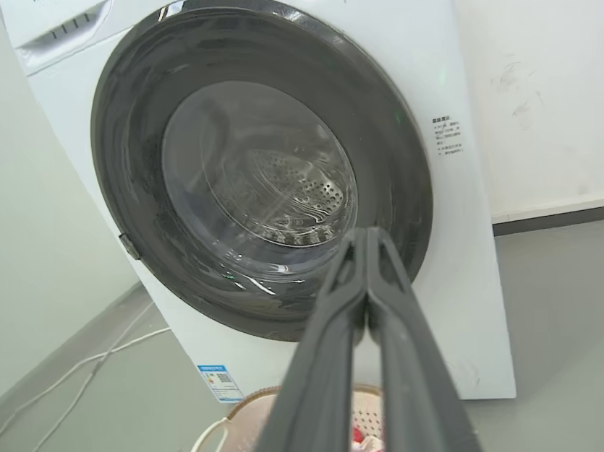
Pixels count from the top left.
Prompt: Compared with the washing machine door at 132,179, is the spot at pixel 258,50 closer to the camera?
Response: Yes

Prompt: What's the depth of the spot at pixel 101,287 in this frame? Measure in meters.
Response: About 1.415 meters from the camera.

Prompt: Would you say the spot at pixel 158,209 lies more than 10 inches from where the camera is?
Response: Yes

